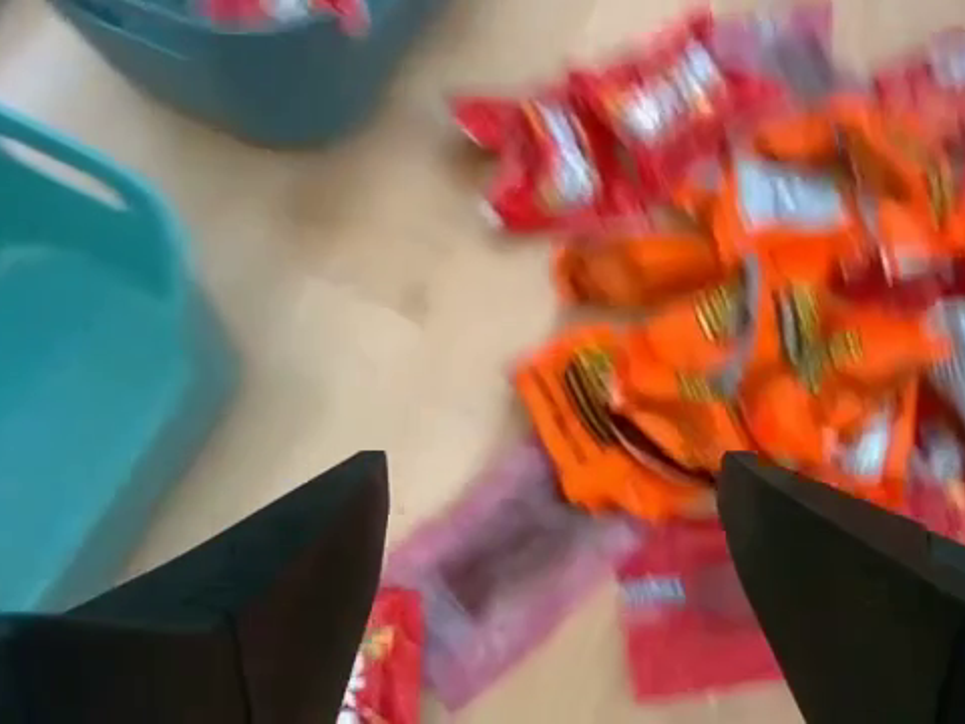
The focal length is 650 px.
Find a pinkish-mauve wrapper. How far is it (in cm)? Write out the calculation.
Location: (485, 632)
Opposite edges: (445, 512), (552, 630)
Size in pixels = √((552 - 445)² + (630 - 512)²) = 159 px
Physical size ≈ 5.3 cm
Distance from the camera = focal length · physical size / size in pixels = 650 · 5.3 / 159 = 21.7 cm
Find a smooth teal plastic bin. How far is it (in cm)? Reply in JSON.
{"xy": [47, 369], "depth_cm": 24.0}
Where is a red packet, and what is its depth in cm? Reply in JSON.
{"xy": [698, 652], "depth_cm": 20.8}
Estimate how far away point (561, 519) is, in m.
0.227
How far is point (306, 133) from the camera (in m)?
0.262
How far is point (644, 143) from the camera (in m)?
0.269
